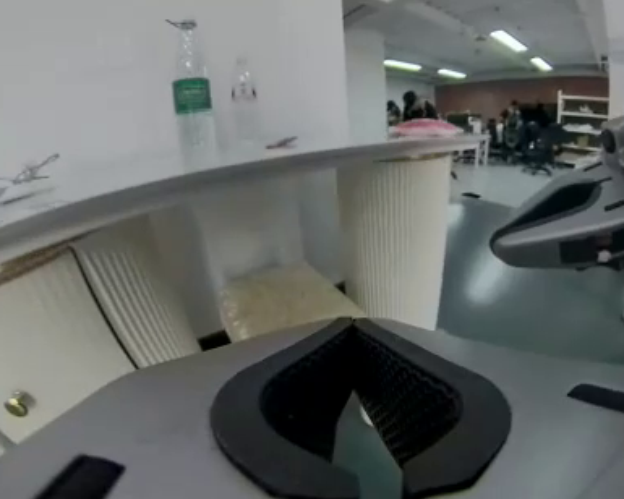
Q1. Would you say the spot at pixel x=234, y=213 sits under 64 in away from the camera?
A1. yes

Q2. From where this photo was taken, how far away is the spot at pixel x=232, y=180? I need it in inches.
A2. Around 7.1 in.

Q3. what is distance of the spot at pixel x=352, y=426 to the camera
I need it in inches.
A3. The spot at pixel x=352, y=426 sits about 25.8 in away.

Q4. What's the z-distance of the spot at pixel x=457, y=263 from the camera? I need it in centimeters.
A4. Looks like 125.9 cm.

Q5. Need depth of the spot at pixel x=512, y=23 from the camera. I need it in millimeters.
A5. It's 2102 mm away.

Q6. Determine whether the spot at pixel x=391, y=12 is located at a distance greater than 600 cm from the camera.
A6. no

